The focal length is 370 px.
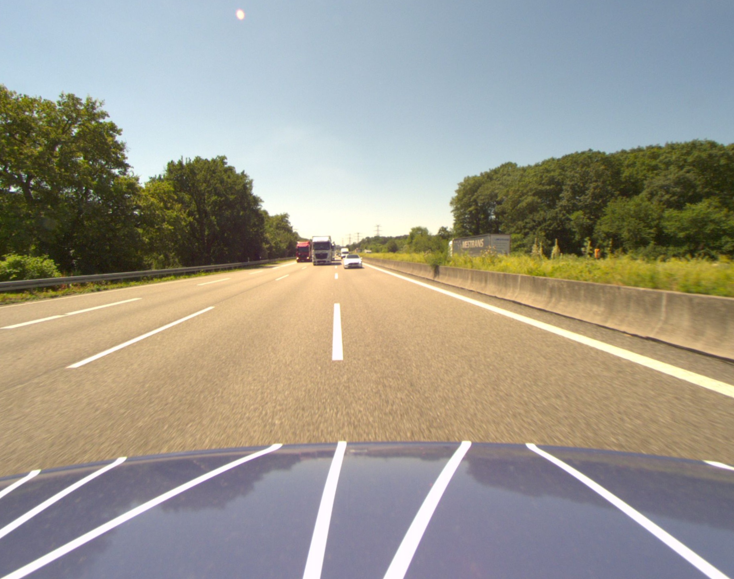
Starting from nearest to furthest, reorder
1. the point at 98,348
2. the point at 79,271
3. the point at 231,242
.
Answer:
the point at 98,348
the point at 79,271
the point at 231,242

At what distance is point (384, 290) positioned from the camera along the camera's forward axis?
1558 cm

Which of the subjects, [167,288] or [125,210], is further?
[125,210]

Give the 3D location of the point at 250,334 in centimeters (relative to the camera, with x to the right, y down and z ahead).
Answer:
(-249, 93, 765)

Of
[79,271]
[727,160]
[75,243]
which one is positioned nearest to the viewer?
[79,271]

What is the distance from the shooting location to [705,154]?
2986 inches

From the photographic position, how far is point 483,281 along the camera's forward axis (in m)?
12.9

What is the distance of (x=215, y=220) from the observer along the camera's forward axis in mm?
42839

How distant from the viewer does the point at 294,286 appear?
18.2m

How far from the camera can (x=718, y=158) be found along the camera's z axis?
7770cm

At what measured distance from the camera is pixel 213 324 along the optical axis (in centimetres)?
875

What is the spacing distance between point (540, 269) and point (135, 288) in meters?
19.2

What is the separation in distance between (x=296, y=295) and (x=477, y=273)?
691 cm

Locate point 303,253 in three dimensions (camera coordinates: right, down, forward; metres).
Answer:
(-12.27, -6.96, 67.68)

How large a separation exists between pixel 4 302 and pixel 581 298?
1873cm

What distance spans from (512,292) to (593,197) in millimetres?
80192

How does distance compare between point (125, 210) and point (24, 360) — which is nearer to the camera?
point (24, 360)

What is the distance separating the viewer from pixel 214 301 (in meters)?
13.1

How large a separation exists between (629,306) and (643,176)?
9124 centimetres

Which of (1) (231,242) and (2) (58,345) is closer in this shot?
(2) (58,345)

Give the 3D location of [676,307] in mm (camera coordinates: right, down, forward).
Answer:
(4544, 237, 5814)

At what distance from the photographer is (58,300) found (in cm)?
1431

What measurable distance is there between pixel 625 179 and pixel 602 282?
9127 cm
